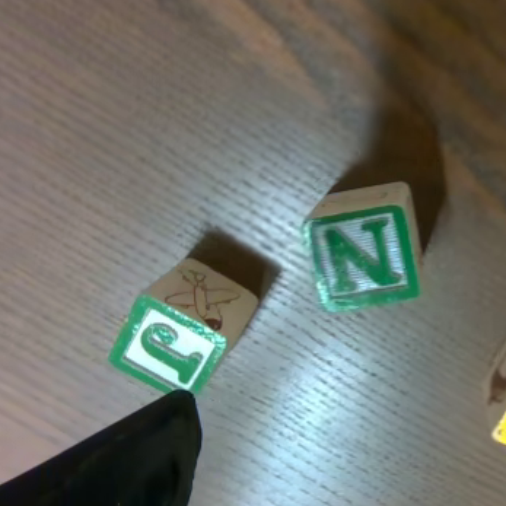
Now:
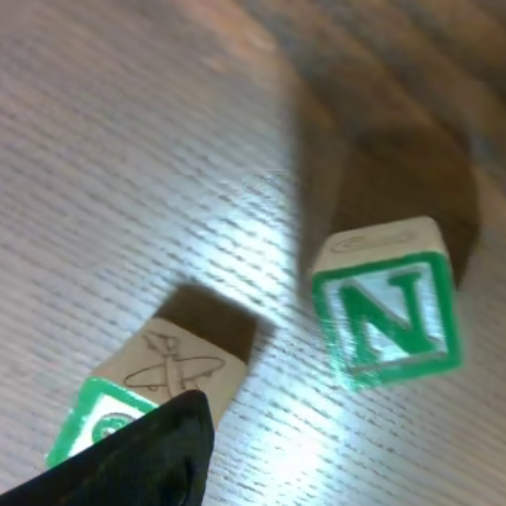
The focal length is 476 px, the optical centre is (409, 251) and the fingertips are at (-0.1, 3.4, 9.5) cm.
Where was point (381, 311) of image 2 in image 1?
[356, 251]
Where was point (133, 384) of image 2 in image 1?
[172, 302]
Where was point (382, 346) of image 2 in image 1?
[357, 278]
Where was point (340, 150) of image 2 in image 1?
[333, 128]
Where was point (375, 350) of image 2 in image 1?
[351, 282]
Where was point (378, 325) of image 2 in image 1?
[355, 262]
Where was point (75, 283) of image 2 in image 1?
[126, 229]
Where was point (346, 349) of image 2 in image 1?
[329, 280]
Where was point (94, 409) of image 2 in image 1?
[143, 319]
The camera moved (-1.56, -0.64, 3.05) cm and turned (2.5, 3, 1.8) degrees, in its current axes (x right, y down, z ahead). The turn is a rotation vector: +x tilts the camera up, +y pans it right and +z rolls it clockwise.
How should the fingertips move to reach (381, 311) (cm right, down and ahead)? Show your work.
Match in image 1: (356, 251)
Lens distortion: small
With the camera's turn undone = (356, 251) rotated by (-2.5, -3, -1.8) degrees = (331, 274)
Parallax in x = 331 - 381 = -50 px
Pixels from centre = 331 - 409 = -78 px
Depth = (focal length * move right - pixels from centre * move ahead) / parallax = (476 * (-1.56) - (-78) * 3.05) / (-50) = (-742.56 - (-237.9)) / (-50) = -504.66 / (-50) = 10.1 cm
Right of the camera = (x - centre x) * depth / focal length = (381 - 409) * 10.1 / 476 = -0.6 cm
Down from the camera = (y - centre y) * depth / focal length = (311 - 251) * 10.1 / 476 = 1.3 cm
Offset = (right, down, depth) - fingertips = (-0.6, 1.3, 10.1) - (-0.1, 3.4, 9.5) = (-0.5, -2.1, 0.6) cm
Between the fingers? maybe
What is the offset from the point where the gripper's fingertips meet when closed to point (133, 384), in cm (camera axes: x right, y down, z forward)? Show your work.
Match in image 1: (172, 302)
Lens distortion: small
With the camera's turn undone = (172, 302) rotated by (-2.5, -3, -1.8) degrees = (141, 333)
Parallax in y = 333 - 384 = -51 px
Pixels from centre = 333 - 251 = 82 px
Depth = (focal length * move down - pixels from centre * move ahead) / parallax = (476 * (-0.64) - 82 * 3.05) / (-51) = (-304.64 - 250.1) / (-51) = -554.74 / (-51) = 10.9 cm
Right of the camera = (x - centre x) * depth / focal length = (133 - 409) * 10.9 / 476 = -6.3 cm
Down from the camera = (y - centre y) * depth / focal length = (384 - 251) * 10.9 / 476 = 3.0 cm
Offset = (right, down, depth) - fingertips = (-6.3, 3.0, 10.9) - (-0.1, 3.4, 9.5) = (-6.2, -0.4, 1.4) cm
Between the fingers? no
